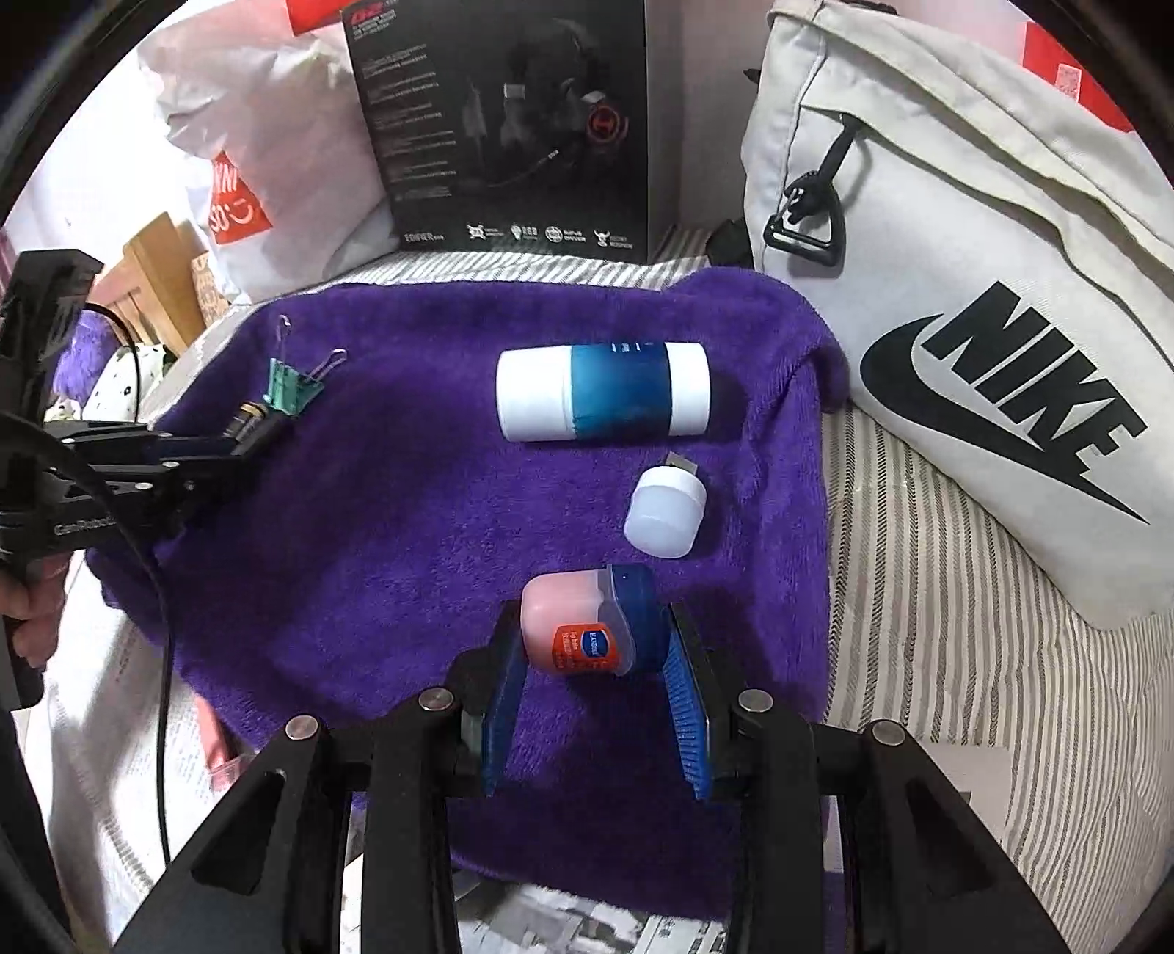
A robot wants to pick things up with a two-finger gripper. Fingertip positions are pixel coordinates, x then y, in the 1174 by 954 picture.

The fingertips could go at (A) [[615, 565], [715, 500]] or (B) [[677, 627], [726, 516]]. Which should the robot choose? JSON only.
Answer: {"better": "A", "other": "slips"}

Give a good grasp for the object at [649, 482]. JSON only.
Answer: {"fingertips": [[601, 509], [729, 544]]}

